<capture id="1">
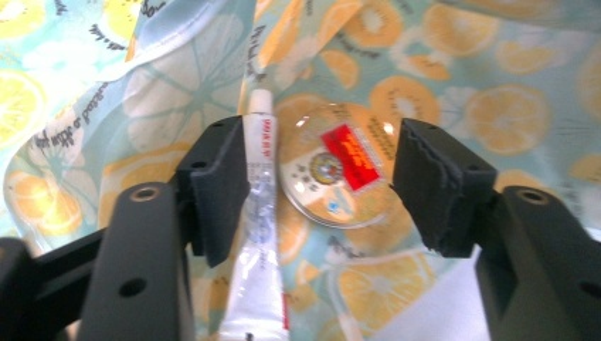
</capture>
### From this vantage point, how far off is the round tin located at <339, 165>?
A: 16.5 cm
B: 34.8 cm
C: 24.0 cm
A

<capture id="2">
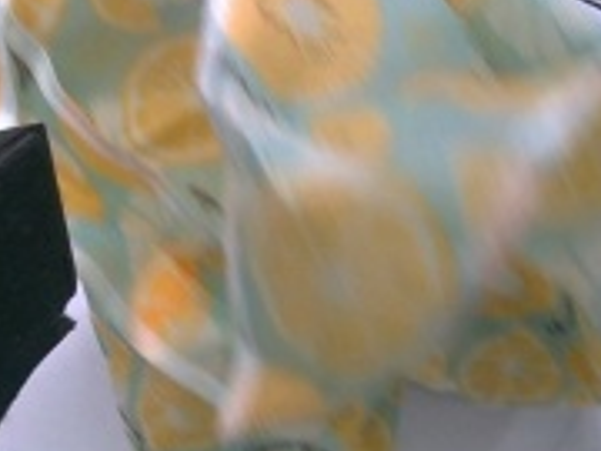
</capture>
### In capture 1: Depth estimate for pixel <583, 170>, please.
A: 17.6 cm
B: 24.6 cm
A

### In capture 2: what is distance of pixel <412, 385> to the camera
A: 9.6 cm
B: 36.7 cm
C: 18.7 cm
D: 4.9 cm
B

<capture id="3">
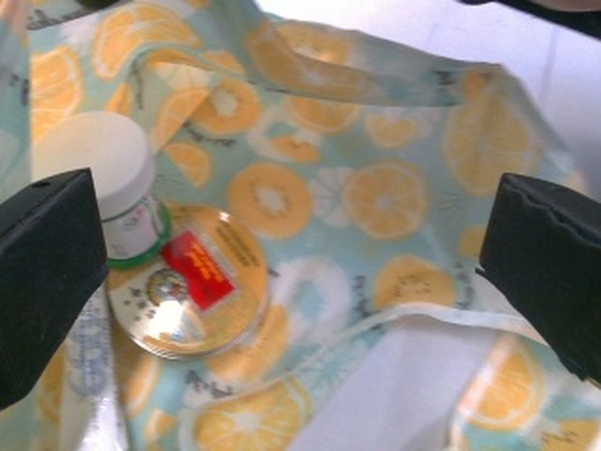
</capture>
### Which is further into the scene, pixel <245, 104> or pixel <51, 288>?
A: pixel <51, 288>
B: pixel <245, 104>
B

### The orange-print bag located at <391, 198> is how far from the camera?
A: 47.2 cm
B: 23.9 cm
B

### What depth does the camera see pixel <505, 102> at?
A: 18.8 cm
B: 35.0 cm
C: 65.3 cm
A

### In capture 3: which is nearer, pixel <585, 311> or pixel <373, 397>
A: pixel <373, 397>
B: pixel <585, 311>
B

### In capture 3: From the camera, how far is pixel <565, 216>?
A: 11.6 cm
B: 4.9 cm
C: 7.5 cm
C

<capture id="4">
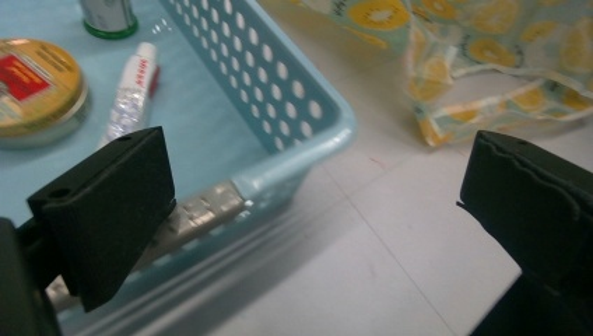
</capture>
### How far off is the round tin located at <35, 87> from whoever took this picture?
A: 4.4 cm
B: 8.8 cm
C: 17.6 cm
C

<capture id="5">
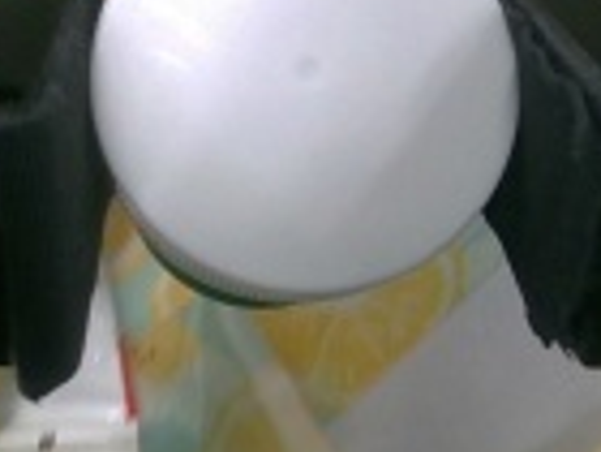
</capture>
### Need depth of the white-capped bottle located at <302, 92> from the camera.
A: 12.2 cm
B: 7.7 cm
B

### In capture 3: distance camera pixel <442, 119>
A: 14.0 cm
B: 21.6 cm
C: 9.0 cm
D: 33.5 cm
B

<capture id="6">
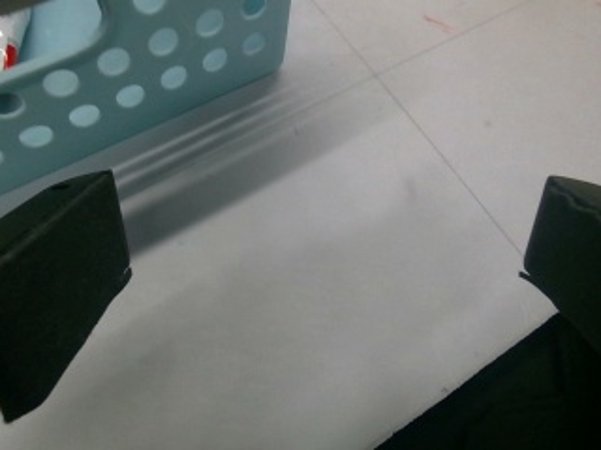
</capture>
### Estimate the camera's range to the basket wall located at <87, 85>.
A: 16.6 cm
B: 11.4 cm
B

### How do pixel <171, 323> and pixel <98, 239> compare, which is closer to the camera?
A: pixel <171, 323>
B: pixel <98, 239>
B

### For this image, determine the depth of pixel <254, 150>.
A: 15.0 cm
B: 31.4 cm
A

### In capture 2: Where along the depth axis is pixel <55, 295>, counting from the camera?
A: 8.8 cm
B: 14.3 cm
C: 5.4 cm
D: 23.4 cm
A

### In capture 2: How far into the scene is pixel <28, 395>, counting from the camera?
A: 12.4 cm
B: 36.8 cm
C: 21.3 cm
B

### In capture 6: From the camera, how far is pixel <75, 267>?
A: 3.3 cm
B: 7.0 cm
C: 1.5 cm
B

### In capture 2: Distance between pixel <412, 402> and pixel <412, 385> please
0.9 cm

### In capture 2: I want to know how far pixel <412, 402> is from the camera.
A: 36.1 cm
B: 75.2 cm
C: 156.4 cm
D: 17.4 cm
A

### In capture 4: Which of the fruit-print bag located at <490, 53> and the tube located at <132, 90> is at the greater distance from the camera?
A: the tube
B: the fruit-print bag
B

